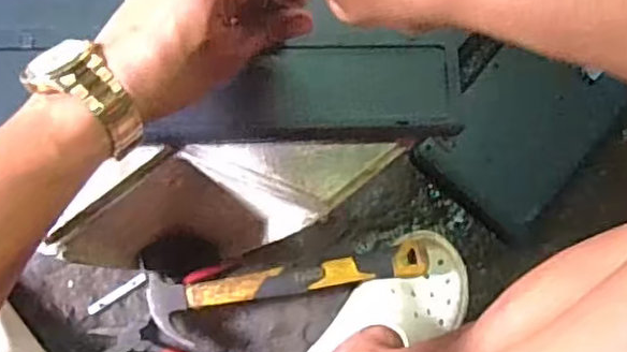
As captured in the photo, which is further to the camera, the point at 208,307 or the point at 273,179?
the point at 208,307

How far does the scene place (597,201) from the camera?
787 mm

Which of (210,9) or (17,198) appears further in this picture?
(210,9)

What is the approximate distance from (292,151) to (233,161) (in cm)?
4.2

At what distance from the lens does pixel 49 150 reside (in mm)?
322

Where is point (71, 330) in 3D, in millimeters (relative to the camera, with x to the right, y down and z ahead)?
(-240, 153, 660)

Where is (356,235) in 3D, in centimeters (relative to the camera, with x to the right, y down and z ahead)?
(4.4, 6.3, 73.9)

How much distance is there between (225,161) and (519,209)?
16.36 inches

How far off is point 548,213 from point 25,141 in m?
0.61

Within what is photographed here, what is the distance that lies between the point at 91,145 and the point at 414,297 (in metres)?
0.44

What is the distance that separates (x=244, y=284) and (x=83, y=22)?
317mm

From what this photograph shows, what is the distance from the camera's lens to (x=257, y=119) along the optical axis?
46.4 cm

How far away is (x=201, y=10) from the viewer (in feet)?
1.16

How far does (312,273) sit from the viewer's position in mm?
677

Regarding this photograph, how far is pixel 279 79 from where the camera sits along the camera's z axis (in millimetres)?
476

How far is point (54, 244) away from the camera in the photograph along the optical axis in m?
0.45

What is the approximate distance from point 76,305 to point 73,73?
0.39 metres

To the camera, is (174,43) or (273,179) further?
(273,179)

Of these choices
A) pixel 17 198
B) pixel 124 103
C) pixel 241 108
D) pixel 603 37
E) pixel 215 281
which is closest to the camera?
pixel 603 37

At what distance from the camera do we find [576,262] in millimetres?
438

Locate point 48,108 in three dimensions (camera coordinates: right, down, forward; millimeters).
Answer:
(-134, -34, 335)

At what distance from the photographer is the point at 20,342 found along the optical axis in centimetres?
59.3

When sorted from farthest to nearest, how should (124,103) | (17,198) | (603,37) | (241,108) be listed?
(241,108), (124,103), (17,198), (603,37)
